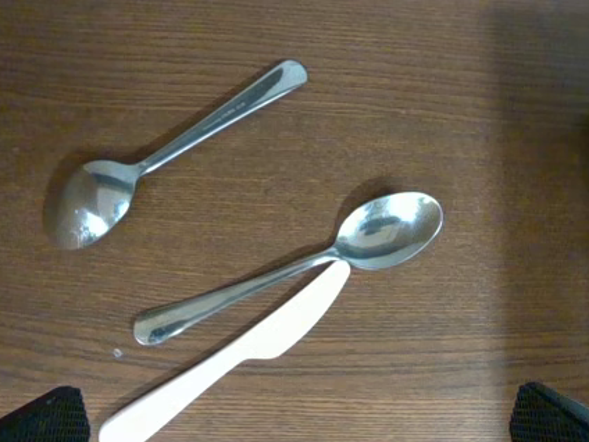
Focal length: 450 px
Query: How far must you still advance to be level with the pale plastic knife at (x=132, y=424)?
A) 120mm
B) 56mm
Result: A
Query: How far must you still advance to be level with the spoon at (x=389, y=228)?
A) 385mm
B) 802mm
C) 185mm
Result: C
Query: how much do we shift the wrist sideways to center the fingers on the pale plastic knife
A) right: 99mm
B) left: 99mm
Result: B
Query: How far do I shift left or right to line up with the spoon at (x=389, y=228)?
A) right: 53mm
B) left: 53mm
Result: A
